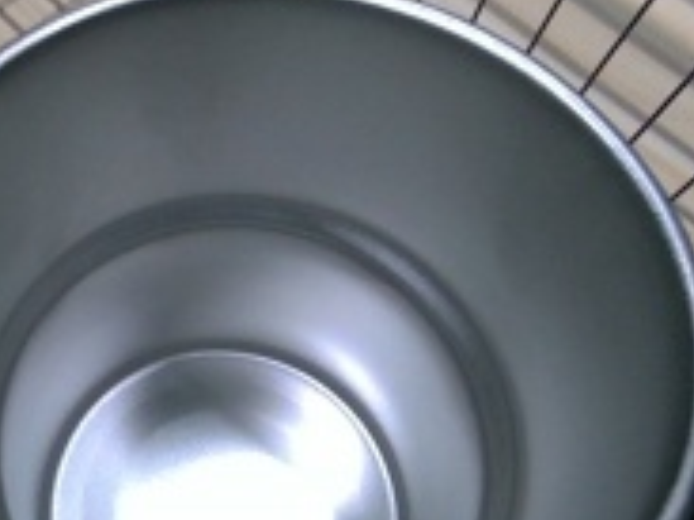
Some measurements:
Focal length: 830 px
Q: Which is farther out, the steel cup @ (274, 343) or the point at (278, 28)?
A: The steel cup @ (274, 343).
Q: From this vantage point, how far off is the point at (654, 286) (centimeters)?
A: 8.1cm.
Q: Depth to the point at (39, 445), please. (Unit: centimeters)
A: 10.3cm.
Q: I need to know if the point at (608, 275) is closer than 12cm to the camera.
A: Yes.
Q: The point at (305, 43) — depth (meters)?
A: 0.093m.
